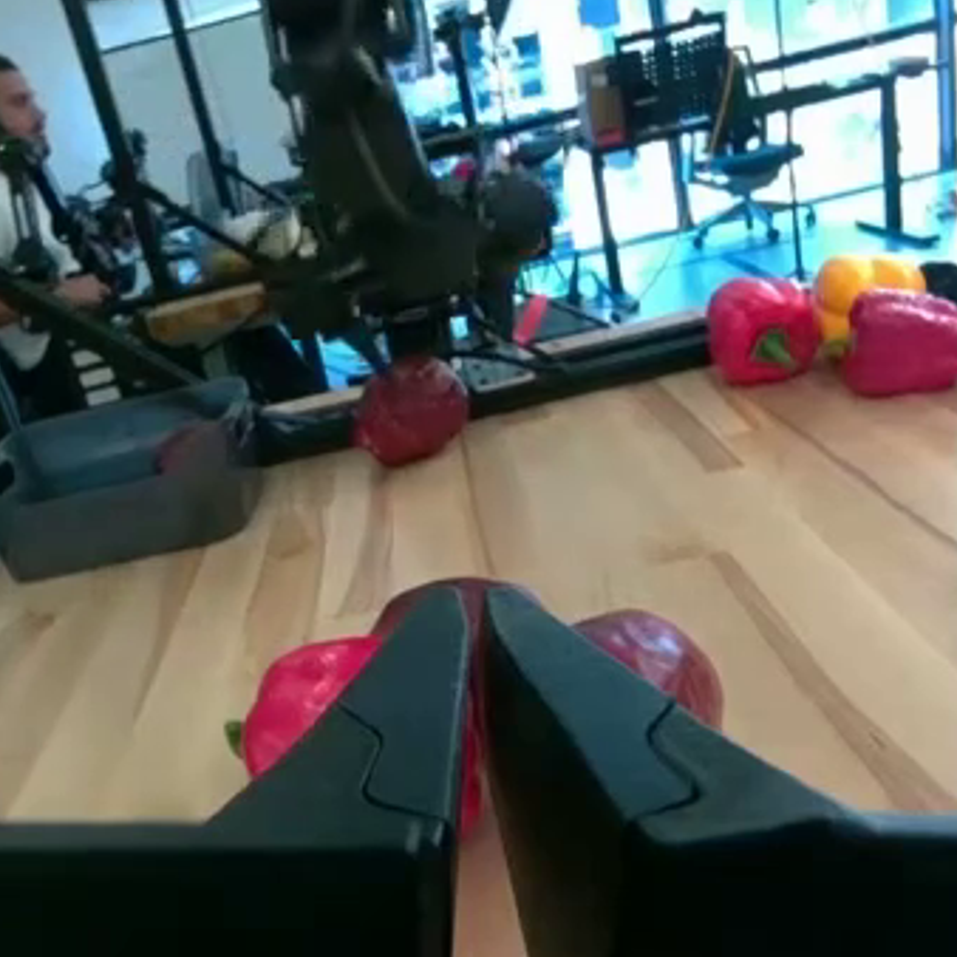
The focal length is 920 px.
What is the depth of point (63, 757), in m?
0.44
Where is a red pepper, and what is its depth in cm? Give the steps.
Position in the image: (760, 307)
Endpoints: (709, 331), (819, 331)
Size in the image = 819 - 709 = 110 px
True size: about 7.7 cm
Depth = focal length * true size / size in the image = 920 * 7.7 / 110 = 64.4 cm
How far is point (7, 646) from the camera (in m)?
0.57
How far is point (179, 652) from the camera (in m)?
0.51
